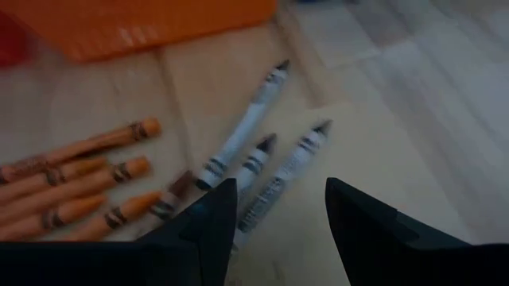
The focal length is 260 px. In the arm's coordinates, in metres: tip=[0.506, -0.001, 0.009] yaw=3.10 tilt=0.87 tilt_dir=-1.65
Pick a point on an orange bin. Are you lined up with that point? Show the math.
Orange bin: pixel (160, 28)
Spot straight below the gripper: (278, 197)
Error right in the picture ≈ -0.065 m
Error up in the picture ≈ 0.089 m
Picture right, in the arm's axes = (cos(yaw), sin(yaw)) = (cos(3.10), sin(3.10)) = (-0.999, 0.042)
Picture up, in the arm's axes = (-sin(yaw), cos(yaw)) = (-0.042, -0.999)
Move = error right · picture right + error up · picture up = -0.065 · (-0.999, 0.042) + 0.089 · (-0.042, -0.999) = (0.061, -0.092) m
Goal = tip + move = (0.506, -0.001) + (0.061, -0.092) = (0.567, -0.093) m
Distance to move = √(0.061² + (-0.092)²) = 0.110 m
Lined up (within 0.02 m)? 0.110 ≥ 0.02, so no
